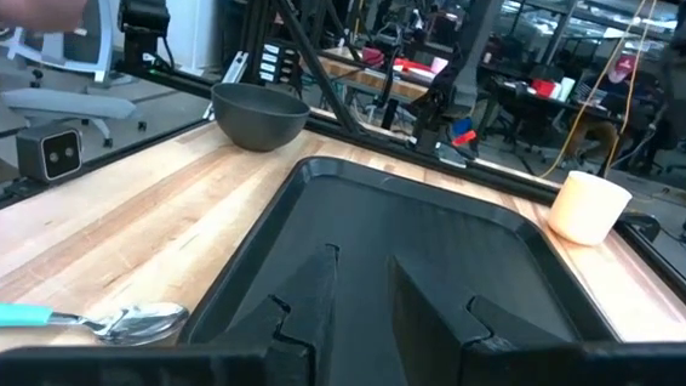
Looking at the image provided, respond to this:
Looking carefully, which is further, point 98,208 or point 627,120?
point 627,120

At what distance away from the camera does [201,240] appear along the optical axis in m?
0.373

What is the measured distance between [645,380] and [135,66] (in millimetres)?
931

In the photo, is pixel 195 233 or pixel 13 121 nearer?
pixel 195 233

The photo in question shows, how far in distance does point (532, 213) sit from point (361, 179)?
31.0cm

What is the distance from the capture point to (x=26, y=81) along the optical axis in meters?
2.713

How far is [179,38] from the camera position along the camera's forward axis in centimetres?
342.5

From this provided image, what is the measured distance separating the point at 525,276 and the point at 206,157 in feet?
1.443

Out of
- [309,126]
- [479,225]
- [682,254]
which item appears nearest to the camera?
[479,225]

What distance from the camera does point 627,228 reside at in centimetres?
69.0

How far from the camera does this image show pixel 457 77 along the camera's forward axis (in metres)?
0.671

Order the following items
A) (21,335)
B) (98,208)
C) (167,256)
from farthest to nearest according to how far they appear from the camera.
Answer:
(98,208) → (167,256) → (21,335)

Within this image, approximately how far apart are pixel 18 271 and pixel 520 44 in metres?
4.217

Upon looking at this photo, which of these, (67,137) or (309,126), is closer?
(67,137)

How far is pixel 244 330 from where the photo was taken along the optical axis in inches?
2.45

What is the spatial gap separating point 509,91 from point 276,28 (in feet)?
10.862

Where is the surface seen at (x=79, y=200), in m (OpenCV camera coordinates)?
(-0.259, 0.008, 0.378)

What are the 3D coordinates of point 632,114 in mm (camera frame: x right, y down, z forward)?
(2677, -723, 3722)

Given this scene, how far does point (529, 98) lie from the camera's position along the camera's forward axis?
357.4 cm

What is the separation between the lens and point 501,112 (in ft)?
12.258

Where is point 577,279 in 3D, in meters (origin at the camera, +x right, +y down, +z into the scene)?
(0.271, 0.100, 0.460)

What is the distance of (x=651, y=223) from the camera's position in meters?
0.698

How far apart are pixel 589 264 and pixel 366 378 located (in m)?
0.430
